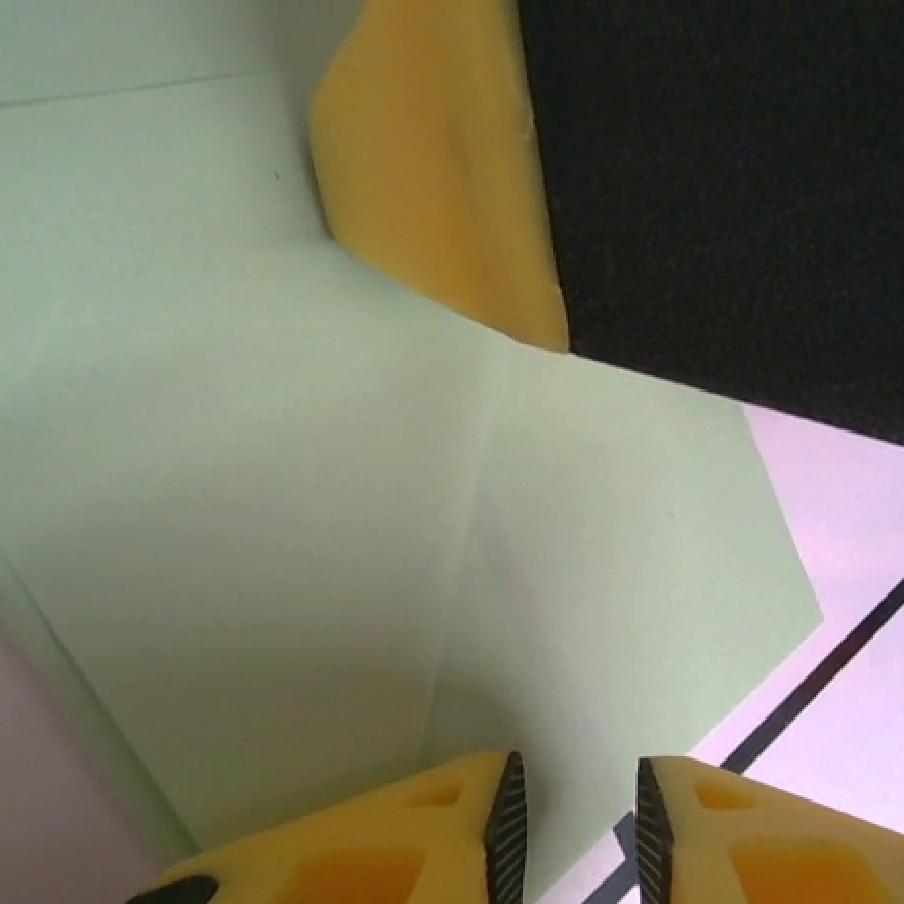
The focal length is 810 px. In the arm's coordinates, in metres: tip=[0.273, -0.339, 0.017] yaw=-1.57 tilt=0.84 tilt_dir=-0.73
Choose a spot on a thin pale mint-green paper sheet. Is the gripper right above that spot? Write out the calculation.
Thin pale mint-green paper sheet: pixel (314, 538)
Going straight down, the gripper lands at: (534, 777)
Error right in the image: about -0.029 m
Error up in the image: about 0.028 m
Image right, in the arm's axes = (cos(yaw), sin(yaw)) = (cos(-1.57), sin(-1.57)) = (0.001, -1.000)
Image up, in the arm's axes = (-sin(yaw), cos(yaw)) = (1.000, 0.001)
Move = error right * image right + error up * image up = -0.029 * (0.001, -1.000) + 0.028 * (1.000, 0.001) = (0.028, 0.029) m
Target = tip + move = (0.273, -0.339) + (0.028, 0.029) = (0.301, -0.310) m
Distance to move = sqrt(0.028^2 + 0.029^2) = 0.040 m
Lined up (within 0.02 m)? 0.040 >= 0.02, so no
